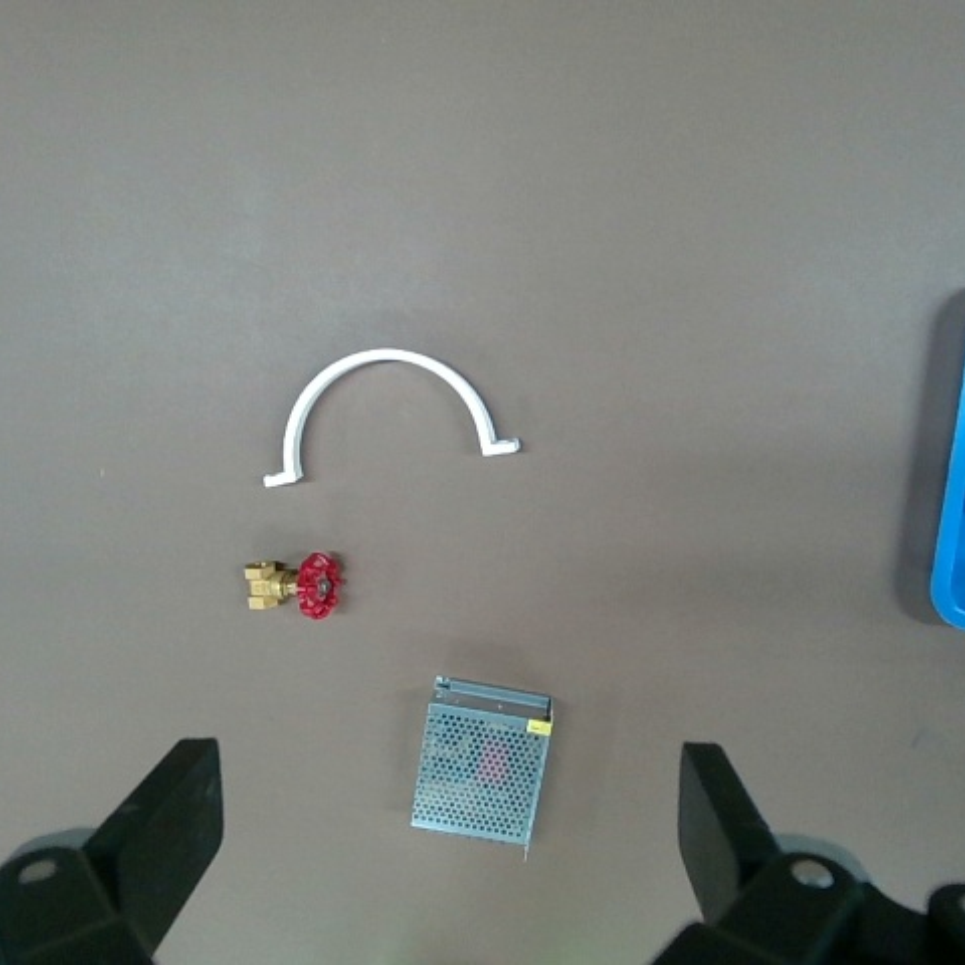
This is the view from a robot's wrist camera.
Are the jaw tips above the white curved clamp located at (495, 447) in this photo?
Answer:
No.
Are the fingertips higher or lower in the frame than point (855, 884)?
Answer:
Higher.
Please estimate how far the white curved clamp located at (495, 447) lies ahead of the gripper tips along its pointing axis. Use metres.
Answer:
Approx. 0.435 metres.
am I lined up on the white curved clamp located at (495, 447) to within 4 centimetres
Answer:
No
